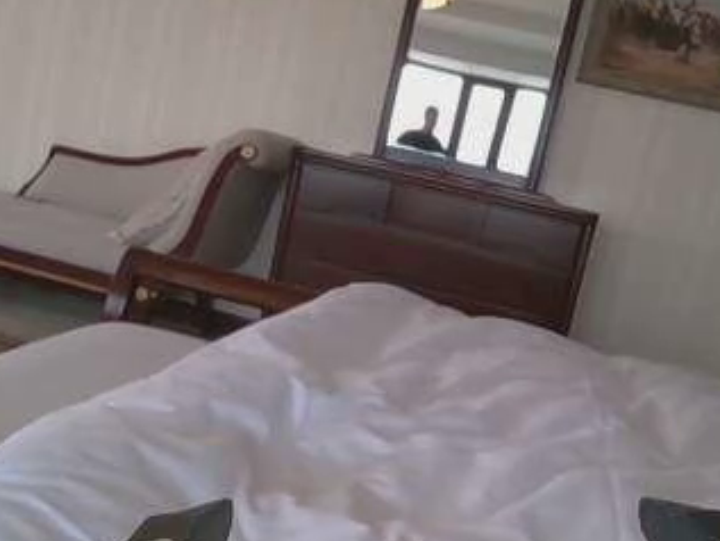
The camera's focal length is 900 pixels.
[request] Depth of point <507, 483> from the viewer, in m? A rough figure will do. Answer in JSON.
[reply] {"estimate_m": 0.81}
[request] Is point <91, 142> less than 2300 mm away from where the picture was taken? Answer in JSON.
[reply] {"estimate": false}
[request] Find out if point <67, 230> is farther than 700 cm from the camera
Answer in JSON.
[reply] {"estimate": false}
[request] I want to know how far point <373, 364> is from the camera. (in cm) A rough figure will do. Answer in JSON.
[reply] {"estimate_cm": 117}
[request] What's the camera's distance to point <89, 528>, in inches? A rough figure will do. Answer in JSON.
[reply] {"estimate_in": 20}
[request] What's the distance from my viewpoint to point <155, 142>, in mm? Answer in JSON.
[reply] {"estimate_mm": 3830}
